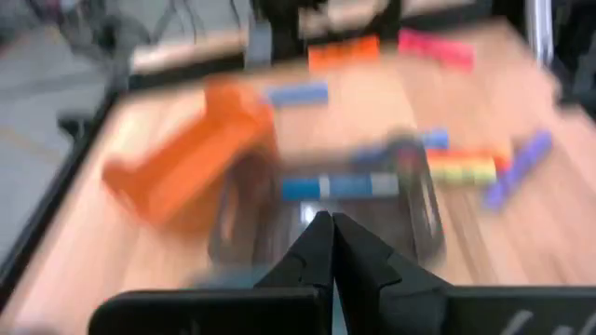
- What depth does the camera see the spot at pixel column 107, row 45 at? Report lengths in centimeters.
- About 216.3 centimetres.
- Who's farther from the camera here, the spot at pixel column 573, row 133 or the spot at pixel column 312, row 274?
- The spot at pixel column 573, row 133.
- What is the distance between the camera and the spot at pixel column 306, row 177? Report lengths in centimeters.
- About 36.2 centimetres.
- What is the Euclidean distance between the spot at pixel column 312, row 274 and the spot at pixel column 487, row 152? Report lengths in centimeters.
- About 35.5 centimetres.
